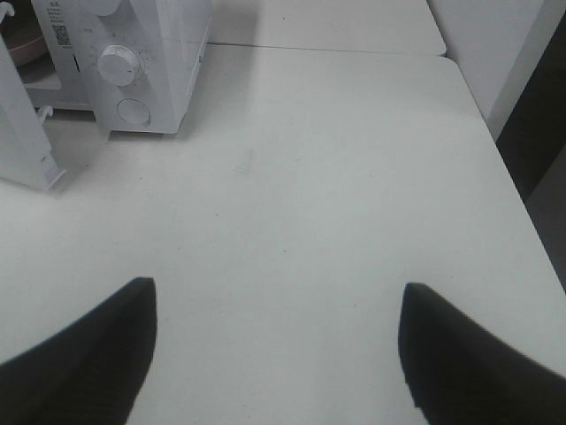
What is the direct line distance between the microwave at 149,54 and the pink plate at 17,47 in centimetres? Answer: ~19.0 cm.
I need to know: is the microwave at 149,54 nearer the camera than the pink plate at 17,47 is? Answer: Yes.
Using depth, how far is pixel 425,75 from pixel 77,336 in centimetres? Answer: ~66.3 cm.
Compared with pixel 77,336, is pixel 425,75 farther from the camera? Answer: Yes.
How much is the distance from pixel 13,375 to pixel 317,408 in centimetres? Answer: ~30.6 cm.
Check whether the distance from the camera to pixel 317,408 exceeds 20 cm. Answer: Yes.
